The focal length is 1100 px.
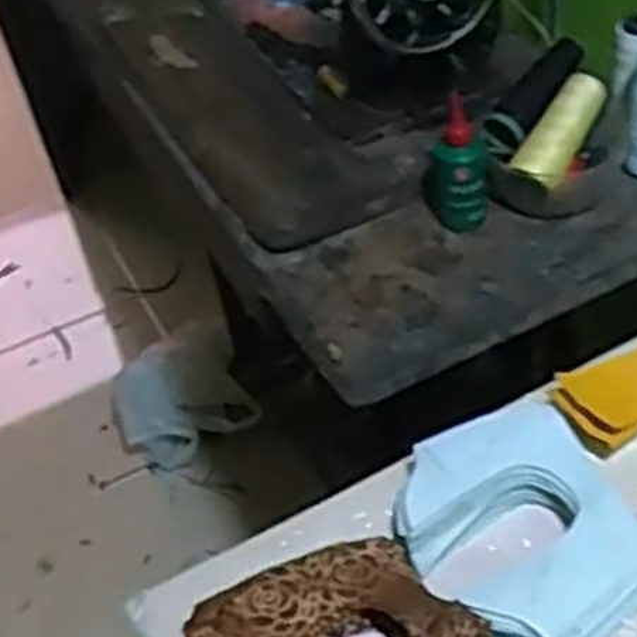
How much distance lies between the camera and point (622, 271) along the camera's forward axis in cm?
88.2

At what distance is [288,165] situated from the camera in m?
1.001

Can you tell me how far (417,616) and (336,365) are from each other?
247mm

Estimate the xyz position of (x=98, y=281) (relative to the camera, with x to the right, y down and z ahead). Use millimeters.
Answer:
(-461, -79, 2384)

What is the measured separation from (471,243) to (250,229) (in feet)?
0.621

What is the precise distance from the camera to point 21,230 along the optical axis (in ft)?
8.867

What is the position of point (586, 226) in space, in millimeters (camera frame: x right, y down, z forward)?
(226, -77, 907)

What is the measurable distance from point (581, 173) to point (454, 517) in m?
0.366

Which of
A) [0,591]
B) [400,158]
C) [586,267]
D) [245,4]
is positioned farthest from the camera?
[0,591]

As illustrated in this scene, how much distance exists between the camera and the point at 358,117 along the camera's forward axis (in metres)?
1.033

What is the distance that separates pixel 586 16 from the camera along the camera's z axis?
1134 millimetres

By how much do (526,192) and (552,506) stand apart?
0.304 meters

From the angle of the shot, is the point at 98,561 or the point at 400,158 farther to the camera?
the point at 98,561

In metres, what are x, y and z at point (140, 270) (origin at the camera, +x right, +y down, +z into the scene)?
(-0.345, -0.095, 2.199)

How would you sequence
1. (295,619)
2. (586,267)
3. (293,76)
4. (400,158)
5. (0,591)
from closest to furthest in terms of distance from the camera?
(295,619), (586,267), (400,158), (293,76), (0,591)

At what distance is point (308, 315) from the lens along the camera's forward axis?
86.9 centimetres

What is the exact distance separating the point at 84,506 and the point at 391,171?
97.6cm

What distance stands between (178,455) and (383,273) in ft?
3.048

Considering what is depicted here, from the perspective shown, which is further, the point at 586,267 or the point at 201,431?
the point at 201,431

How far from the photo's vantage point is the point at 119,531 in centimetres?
170.7

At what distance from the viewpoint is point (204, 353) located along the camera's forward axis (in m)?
1.806

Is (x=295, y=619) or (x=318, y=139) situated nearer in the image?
(x=295, y=619)

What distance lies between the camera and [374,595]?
64.0 centimetres
